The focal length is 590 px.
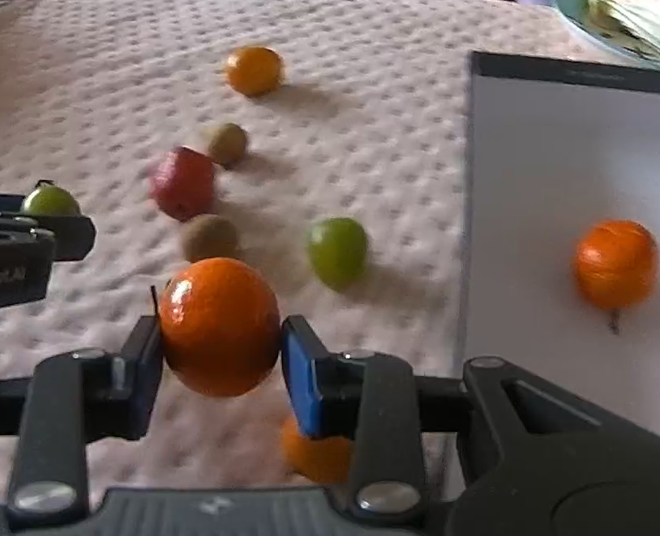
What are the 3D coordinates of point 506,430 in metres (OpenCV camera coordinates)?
(0.024, 0.022, 0.076)

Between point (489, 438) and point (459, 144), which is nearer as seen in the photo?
point (489, 438)

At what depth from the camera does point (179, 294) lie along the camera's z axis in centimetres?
13.9

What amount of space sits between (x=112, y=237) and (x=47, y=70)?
0.231m

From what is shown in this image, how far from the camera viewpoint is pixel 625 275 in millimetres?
212

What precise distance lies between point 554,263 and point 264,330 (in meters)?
0.165

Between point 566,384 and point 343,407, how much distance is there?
14.2 cm

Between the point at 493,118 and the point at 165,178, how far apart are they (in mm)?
189

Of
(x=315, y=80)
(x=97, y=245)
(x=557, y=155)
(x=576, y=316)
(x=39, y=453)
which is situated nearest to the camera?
(x=39, y=453)

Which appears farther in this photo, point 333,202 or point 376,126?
point 376,126

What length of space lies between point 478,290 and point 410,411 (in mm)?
170

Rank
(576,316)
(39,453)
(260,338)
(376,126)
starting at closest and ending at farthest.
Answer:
(39,453)
(260,338)
(576,316)
(376,126)

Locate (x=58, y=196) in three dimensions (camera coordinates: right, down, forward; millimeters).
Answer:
(-110, -28, 219)

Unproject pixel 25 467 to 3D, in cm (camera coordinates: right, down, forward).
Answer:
(-3.5, 2.5, 6.0)

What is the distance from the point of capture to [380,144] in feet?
1.080

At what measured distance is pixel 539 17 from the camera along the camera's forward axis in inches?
17.54

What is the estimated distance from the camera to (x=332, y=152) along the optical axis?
1.064 ft

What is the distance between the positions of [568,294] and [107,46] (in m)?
0.403

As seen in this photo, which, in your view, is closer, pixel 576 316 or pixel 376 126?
pixel 576 316

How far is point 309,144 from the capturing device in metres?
0.333

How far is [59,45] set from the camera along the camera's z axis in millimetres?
452

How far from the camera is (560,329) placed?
0.229 metres

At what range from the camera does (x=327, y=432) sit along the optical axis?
105 millimetres
